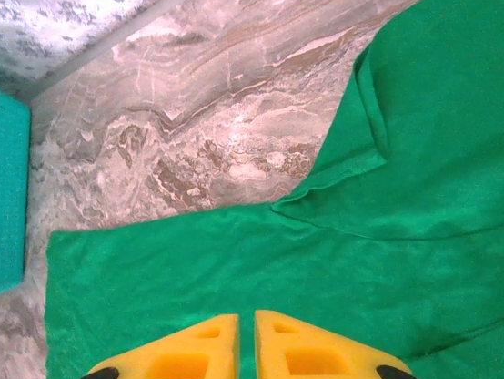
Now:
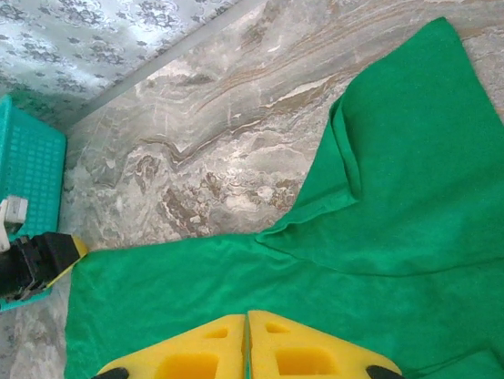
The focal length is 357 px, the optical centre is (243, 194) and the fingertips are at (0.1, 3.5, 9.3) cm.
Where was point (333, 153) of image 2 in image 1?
[357, 112]
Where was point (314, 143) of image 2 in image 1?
[331, 103]
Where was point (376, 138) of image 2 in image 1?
[405, 95]
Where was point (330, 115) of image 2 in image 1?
[354, 70]
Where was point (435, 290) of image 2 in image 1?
[477, 251]
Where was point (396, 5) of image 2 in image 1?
out of view
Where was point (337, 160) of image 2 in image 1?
[361, 120]
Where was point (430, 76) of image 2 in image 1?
[466, 24]
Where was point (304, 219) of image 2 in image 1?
[327, 183]
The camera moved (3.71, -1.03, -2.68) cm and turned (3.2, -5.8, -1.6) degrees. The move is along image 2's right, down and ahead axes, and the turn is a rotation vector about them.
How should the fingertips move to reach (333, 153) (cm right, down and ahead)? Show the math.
In image 1: (357, 112)
Lens distortion: small
Without the rotation = (357, 112) rotated by (-3.2, 5.8, 1.6) degrees = (399, 134)
Parallax in x = 399 − 333 = 66 px
Pixels from centre = 399 − 243 = 156 px
Depth = (focal length × move right − pixels from centre × move ahead) / parallax = (357 × 3.71 − 156 × (-2.68)) / 66 = (1324.47 − (-418.08)) / 66 = 1742.55 / 66 = 26.4 cm
Right of the camera = (x − centre x) × depth / focal length = (333 − 243) × 26.4 / 357 = 6.7 cm
Down from the camera = (y − centre y) × depth / focal length = (153 − 194) × 26.4 / 357 = -3.0 cm
From the fingertips = (right, down, depth) − fingertips = (6.7, -3.0, 26.4) − (0.1, 3.5, 9.3) = (6.6, -6.5, 17.1) cm
Between the fingers? no
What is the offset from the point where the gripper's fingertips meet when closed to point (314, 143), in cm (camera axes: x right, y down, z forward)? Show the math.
In image 1: (331, 103)
Lens distortion: small
Without the rotation = (331, 103) rotated by (-3.2, 5.8, 1.6) degrees = (371, 125)
Parallax in x = 371 − 314 = 57 px
Pixels from centre = 371 − 243 = 128 px
Depth = (focal length × move right − pixels from centre × move ahead) / parallax = (357 × 3.71 − 128 × (-2.68)) / 57 = (1324.47 − (-343.04)) / 57 = 1667.51 / 57 = 29.3 cm
Right of the camera = (x − centre x) × depth / focal length = (314 − 243) × 29.3 / 357 = 5.8 cm
Down from the camera = (y − centre y) × depth / focal length = (143 − 194) × 29.3 / 357 = -4.2 cm
From the fingertips = (right, down, depth) − fingertips = (5.8, -4.2, 29.3) − (0.1, 3.5, 9.3) = (5.7, -7.7, 20.0) cm
Between the fingers? no
